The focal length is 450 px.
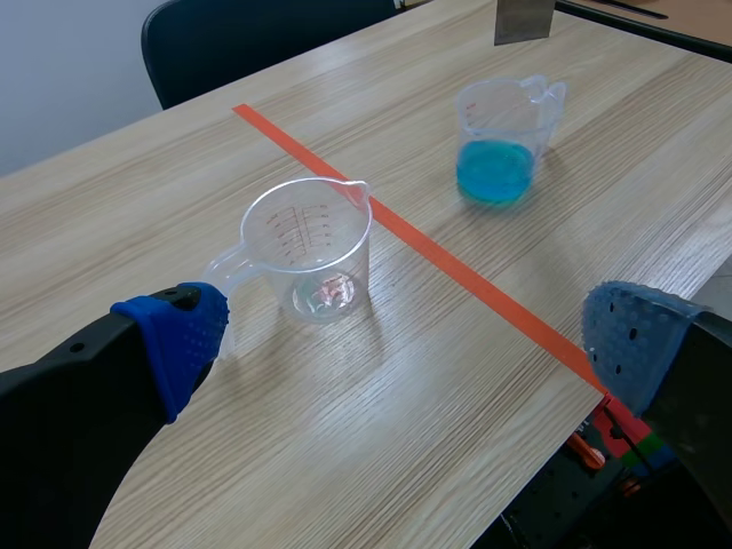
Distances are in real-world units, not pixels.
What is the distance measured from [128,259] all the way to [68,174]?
0.181 m

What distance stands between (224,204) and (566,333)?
347 mm

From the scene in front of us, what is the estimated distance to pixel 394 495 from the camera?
0.283 meters

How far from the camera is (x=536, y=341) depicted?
34.6 centimetres

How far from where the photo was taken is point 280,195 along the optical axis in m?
0.341

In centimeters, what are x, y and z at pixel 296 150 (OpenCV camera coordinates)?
(-8.4, -15.4, 51.9)

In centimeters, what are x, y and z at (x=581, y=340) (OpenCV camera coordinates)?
(16.3, 4.3, 34.3)

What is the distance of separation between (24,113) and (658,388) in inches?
48.69

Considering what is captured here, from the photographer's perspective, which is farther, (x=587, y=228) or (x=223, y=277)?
(x=587, y=228)

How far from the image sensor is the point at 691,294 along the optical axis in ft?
1.205

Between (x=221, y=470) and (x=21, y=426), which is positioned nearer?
(x=21, y=426)

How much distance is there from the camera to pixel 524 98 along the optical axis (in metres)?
0.431

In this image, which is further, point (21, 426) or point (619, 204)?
point (619, 204)

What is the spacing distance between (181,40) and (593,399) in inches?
26.96

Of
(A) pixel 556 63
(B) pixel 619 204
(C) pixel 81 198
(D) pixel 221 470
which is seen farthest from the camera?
(A) pixel 556 63

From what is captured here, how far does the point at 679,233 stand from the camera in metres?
0.408

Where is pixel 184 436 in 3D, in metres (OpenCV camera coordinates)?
(-0.130, 0.107, 0.314)

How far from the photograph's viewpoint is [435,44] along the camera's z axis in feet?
2.204

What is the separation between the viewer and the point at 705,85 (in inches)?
22.16

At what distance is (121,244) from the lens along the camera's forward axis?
0.436 m

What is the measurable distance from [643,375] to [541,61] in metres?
0.651

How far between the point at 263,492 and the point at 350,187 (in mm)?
219

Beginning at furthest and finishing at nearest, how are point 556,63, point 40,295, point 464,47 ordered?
1. point 464,47
2. point 556,63
3. point 40,295
